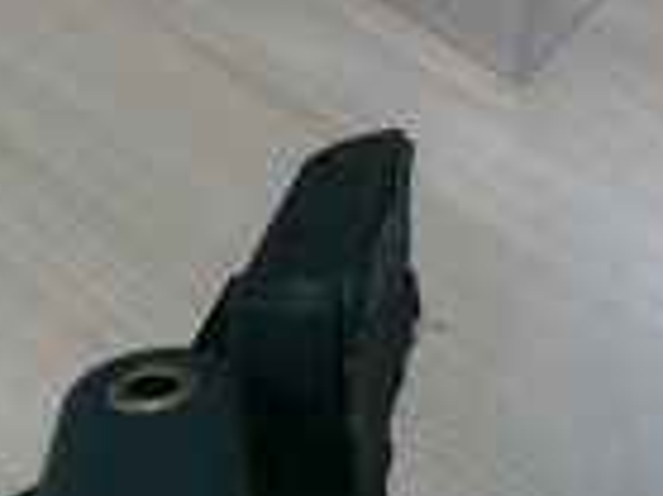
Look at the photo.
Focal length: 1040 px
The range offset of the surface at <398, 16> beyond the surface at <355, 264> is 13.9 cm.
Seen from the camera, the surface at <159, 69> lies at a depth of 21.4 cm.
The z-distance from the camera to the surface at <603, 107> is 20.3 cm.
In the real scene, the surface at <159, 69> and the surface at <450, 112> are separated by 5.9 cm, point to point.
